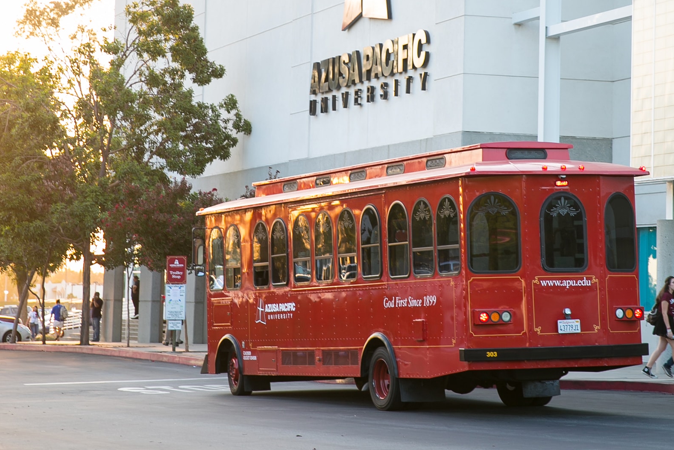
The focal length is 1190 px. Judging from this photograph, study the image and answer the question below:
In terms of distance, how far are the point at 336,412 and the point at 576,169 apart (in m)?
4.42

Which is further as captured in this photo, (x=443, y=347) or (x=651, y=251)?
(x=651, y=251)

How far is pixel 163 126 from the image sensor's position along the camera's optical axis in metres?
38.9

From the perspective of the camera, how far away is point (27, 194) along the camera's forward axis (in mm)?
41097

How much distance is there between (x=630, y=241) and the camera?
578 inches

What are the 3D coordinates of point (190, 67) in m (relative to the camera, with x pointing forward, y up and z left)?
(39.56, 5.22, 4.87)

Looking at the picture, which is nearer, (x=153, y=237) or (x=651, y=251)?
(x=651, y=251)

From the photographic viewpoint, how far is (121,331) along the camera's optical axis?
162 ft

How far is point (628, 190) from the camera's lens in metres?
14.7

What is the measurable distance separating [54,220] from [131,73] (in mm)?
12651

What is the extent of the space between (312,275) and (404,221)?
8.29ft

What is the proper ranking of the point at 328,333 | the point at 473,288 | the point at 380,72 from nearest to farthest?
the point at 473,288 → the point at 328,333 → the point at 380,72

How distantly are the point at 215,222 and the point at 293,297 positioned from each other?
311 centimetres

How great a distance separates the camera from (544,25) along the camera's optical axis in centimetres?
2650

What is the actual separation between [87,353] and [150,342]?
693cm

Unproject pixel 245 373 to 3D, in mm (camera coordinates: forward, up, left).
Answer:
(19085, -2386, 1466)

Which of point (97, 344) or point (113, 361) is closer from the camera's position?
point (113, 361)

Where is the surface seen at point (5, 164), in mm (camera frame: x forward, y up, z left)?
(41388, 2116, 11534)

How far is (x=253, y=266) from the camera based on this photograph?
18.9 meters

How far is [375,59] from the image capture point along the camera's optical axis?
3180cm

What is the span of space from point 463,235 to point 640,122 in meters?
9.60

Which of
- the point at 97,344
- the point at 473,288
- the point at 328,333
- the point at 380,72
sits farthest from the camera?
the point at 97,344

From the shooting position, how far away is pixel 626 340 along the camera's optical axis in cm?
1434
